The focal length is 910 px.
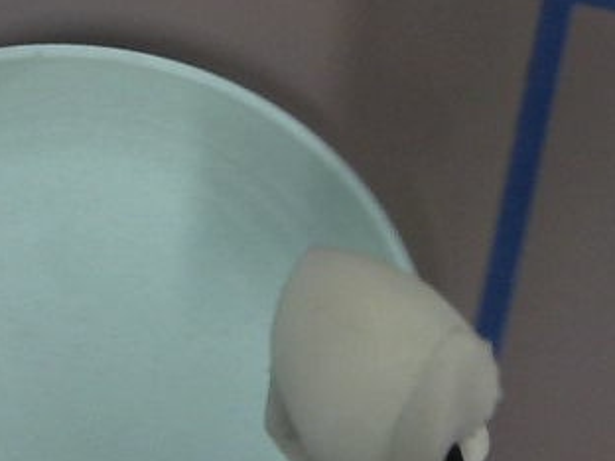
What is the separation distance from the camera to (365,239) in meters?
0.257

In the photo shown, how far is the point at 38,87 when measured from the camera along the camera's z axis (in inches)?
9.60

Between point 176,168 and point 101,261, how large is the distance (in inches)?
1.45

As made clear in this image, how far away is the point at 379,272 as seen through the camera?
16.9cm

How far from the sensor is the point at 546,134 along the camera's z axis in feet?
0.990

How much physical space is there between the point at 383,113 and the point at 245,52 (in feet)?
0.158

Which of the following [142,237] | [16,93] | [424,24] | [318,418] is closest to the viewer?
[318,418]

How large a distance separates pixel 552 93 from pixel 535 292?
67mm

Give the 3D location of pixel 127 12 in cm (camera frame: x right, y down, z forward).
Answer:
(-5.4, -6.5, 26.7)

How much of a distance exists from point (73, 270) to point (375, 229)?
0.089 m

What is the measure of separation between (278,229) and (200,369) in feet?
0.160

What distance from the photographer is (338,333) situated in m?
0.162

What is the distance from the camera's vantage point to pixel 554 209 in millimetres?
306

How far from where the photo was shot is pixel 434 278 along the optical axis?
0.983 ft

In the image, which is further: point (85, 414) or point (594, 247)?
point (594, 247)

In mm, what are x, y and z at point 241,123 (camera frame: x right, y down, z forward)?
(-18, -29, 249)

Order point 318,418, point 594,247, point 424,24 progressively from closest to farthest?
point 318,418 → point 424,24 → point 594,247

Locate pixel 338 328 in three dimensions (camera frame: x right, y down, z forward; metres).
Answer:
(0.005, 0.017, 0.163)

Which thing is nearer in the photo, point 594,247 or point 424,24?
point 424,24

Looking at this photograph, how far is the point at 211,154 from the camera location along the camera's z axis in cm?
25.6

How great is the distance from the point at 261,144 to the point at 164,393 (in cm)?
8.2

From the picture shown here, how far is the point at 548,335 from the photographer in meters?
0.312
